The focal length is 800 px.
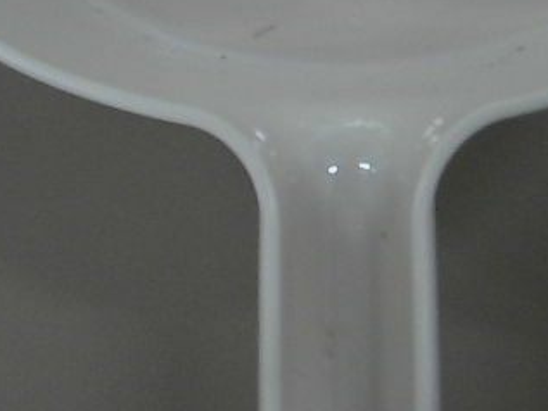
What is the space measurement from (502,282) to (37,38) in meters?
0.156

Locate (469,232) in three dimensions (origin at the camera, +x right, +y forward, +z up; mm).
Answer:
(60, 247, -8)

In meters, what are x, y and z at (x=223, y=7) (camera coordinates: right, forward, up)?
(-0.012, 0.188, 0.047)

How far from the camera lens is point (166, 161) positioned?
261 millimetres

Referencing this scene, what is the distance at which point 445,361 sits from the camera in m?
0.253

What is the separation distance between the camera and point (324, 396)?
148 millimetres

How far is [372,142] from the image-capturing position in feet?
0.504

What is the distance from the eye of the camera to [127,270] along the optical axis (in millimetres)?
267

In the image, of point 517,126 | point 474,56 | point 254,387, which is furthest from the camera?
point 254,387

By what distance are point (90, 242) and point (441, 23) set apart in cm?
14.2

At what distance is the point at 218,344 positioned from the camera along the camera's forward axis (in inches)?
10.42

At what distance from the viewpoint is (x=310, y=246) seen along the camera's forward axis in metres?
0.151

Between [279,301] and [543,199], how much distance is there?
0.124 metres

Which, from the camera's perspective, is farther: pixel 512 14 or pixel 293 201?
pixel 512 14

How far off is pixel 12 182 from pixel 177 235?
2.32 inches

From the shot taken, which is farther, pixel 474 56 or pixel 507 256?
pixel 507 256

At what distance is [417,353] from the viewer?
14.8cm

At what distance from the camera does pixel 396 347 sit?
0.486 ft

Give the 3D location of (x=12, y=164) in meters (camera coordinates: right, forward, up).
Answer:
(-0.087, 0.270, 0.014)

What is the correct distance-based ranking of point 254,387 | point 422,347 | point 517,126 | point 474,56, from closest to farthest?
point 422,347 → point 474,56 → point 517,126 → point 254,387

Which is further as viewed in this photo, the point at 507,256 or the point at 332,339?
the point at 507,256

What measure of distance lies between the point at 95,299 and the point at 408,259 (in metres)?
0.149
